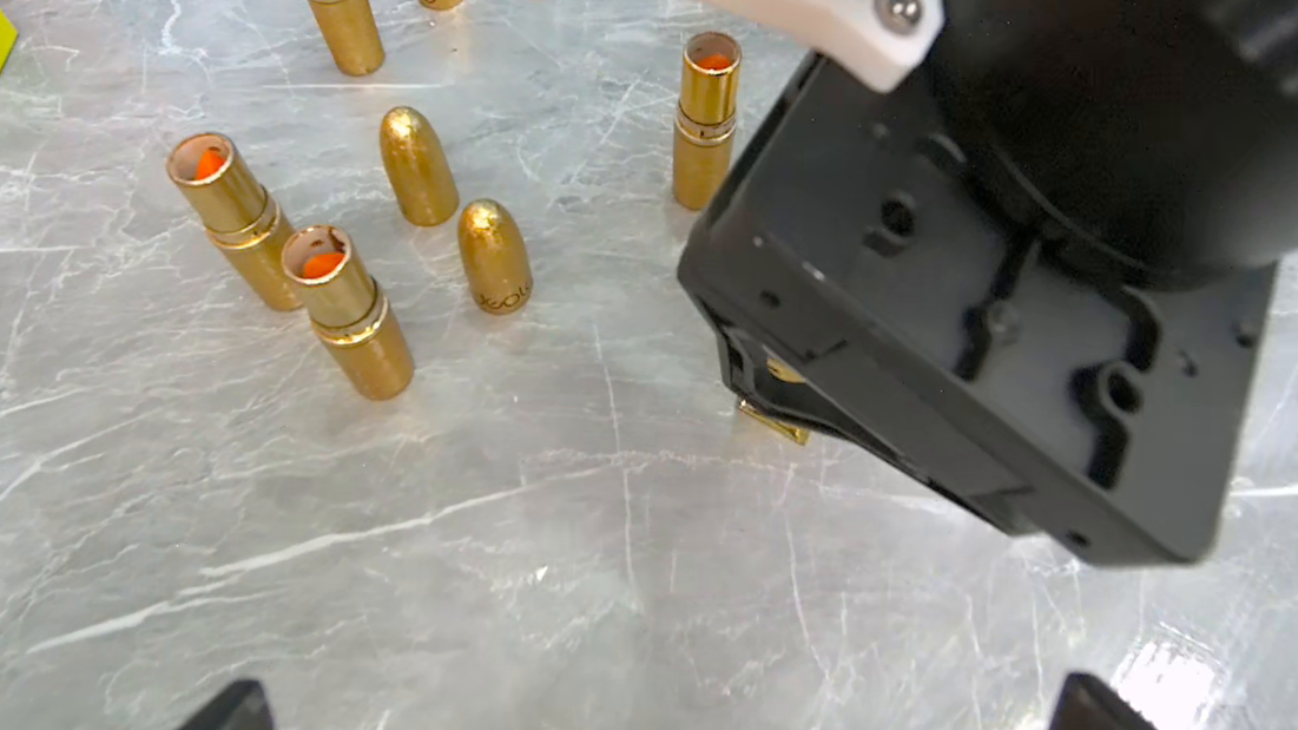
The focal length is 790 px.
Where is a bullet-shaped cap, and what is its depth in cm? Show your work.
Pixel: (413, 157)
Endpoints: (395, 109), (438, 223)
Size in the image = √((438 - 395)² + (223 - 109)²) = 122 px
Real size ≈ 3.9 cm
Distance = focal length · real size / size in the image = 790 · 3.9 / 122 = 25.3 cm
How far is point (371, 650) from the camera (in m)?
0.198
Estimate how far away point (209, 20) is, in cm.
30.6
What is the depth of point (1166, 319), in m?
0.102
